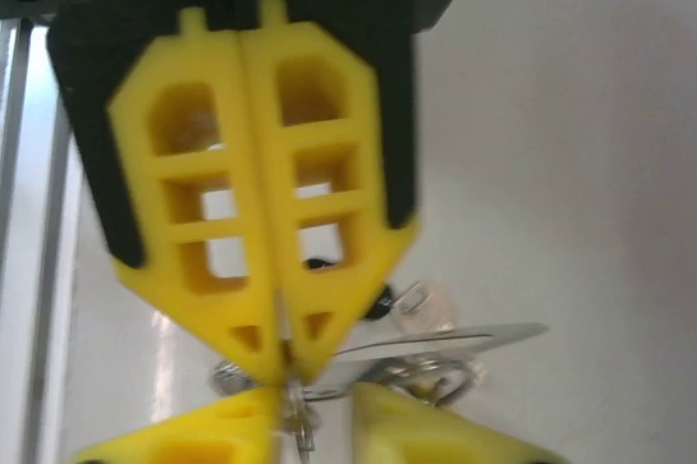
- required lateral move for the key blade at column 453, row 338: right
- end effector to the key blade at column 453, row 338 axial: 0.116 metres
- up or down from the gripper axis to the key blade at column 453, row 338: down
